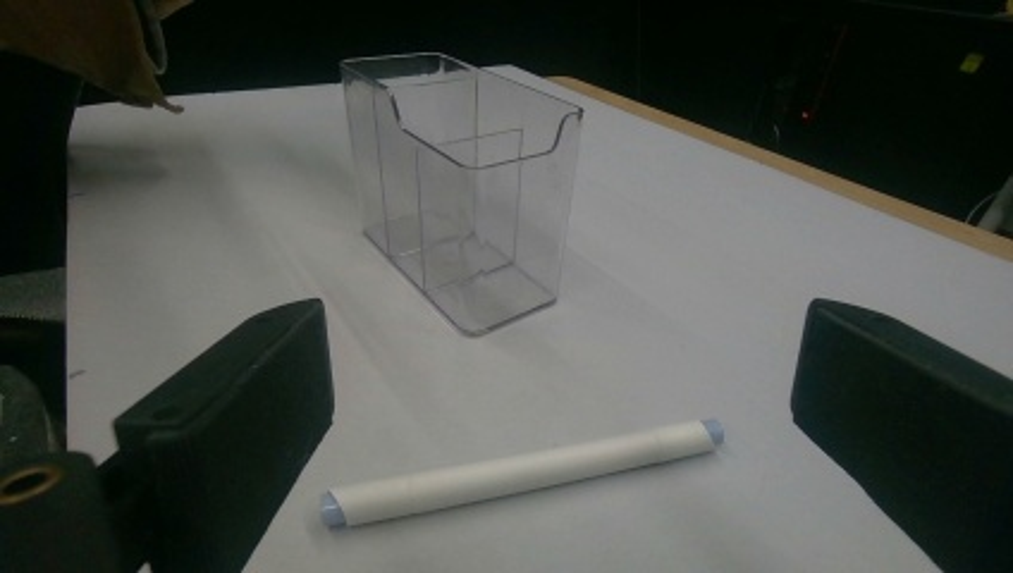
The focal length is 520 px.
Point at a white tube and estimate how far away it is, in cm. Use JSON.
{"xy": [424, 493], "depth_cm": 17.3}
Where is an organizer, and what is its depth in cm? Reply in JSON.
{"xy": [467, 139], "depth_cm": 28.7}
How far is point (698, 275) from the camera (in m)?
0.310
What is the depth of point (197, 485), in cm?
5.6
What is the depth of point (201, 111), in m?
0.502
